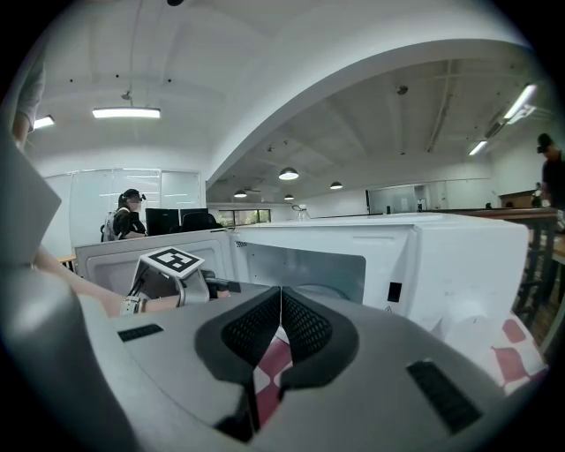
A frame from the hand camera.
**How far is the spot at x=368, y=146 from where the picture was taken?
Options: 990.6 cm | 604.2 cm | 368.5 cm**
368.5 cm

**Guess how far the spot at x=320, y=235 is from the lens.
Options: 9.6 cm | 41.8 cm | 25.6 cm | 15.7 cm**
15.7 cm

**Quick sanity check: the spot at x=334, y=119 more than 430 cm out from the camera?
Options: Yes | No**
No

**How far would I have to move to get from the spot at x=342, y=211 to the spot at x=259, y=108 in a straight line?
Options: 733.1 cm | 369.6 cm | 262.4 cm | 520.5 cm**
520.5 cm

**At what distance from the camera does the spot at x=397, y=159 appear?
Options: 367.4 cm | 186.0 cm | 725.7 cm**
367.4 cm

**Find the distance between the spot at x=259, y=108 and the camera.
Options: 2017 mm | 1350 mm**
1350 mm

